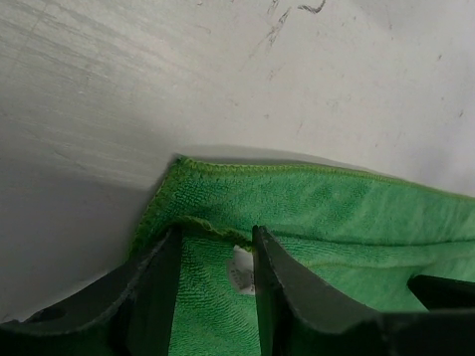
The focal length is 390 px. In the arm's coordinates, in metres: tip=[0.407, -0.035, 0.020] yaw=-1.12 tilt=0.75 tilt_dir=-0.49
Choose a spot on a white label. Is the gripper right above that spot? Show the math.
White label: at (238, 267)
Going straight down, the gripper lands at: (204, 221)
Offset right in the picture ≈ 0.016 m
Offset up in the picture ≈ -0.030 m
Picture right, in the arm's axes = (cos(yaw), sin(yaw)) = (cos(-1.12), sin(-1.12)) = (0.436, -0.900)
Picture up, in the arm's axes = (-sin(yaw), cos(yaw)) = (0.900, 0.436)
Move = offset right * picture right + offset up * picture up = 0.016 * (0.436, -0.900) + (-0.030) * (0.900, 0.436) = (-0.020, -0.027) m
Target = tip + move = (0.407, -0.035) + (-0.020, -0.027) = (0.387, -0.062) m
Distance to move = sqrt((-0.020)^2 + (-0.027)^2) = 0.034 m
Lined up (within 0.02 m)? 0.034 >= 0.02, so no
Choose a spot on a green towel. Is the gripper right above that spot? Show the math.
Green towel: at (366, 232)
Going straight down, the gripper lands at: (204, 221)
Offset right in the picture ≈ 0.125 m
Offset up in the picture ≈ -0.057 m
Picture right, in the arm's axes = (cos(yaw), sin(yaw)) = (cos(-1.12), sin(-1.12)) = (0.436, -0.900)
Picture up, in the arm's axes = (-sin(yaw), cos(yaw)) = (0.900, 0.436)
Move = offset right * picture right + offset up * picture up = 0.125 * (0.436, -0.900) + (-0.057) * (0.900, 0.436) = (0.003, -0.137) m
Target = tip + move = (0.407, -0.035) + (0.003, -0.137) = (0.410, -0.172) m
Distance to move = sqrt(0.003^2 + (-0.137)^2) = 0.137 m
Lined up (within 0.02 m)? 0.137 >= 0.02, so no
